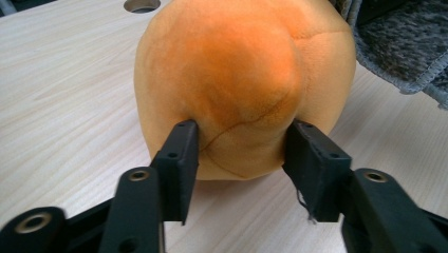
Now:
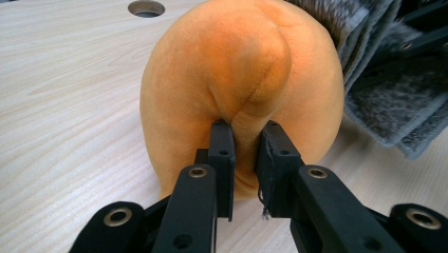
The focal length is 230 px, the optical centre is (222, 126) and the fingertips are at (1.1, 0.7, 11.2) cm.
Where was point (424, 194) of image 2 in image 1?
out of view
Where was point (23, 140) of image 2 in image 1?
[32, 144]
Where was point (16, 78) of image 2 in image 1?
[22, 86]
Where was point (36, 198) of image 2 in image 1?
[47, 198]
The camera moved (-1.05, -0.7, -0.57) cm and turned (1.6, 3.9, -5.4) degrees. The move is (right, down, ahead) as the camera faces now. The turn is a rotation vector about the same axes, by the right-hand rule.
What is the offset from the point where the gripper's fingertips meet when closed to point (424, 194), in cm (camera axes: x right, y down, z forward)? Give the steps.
Match in image 1: out of view, so can't triangulate
Depth by eye ≈ 20.2 cm
Right of the camera ≈ 17.9 cm
Down from the camera ≈ 6.1 cm
Offset = (right, down, depth) - fingertips = (17.9, 6.1, 20.2) - (1.1, 0.7, 11.2) = (16.8, 5.4, 9.0) cm
Would closing now pinch that exact spot? no
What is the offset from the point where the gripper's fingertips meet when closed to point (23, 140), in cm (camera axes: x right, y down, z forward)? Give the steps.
Match in image 1: (32, 144)
Lens distortion: small
With the camera's turn undone = (32, 144) rotated by (-1.6, -3.9, 5.4) degrees = (2, 132)
Shift in x = 2 - 23 = -21 px
Pixels from centre = 2 - 222 = -220 px
Depth = (focal length × move right - pixels from centre × move ahead) / shift = (230 × (-1.05) - (-220) × (-0.57)) / (-21) = (-241.5 - 125.4) / (-21) = -366.9 / (-21) = 17.5 cm
Right of the camera ≈ -15.4 cm
Down from the camera ≈ 1.1 cm
Offset = (right, down, depth) - fingertips = (-15.4, 1.1, 17.5) - (1.1, 0.7, 11.2) = (-16.5, 0.4, 6.3) cm
Would closing now pinch that exact spot? no
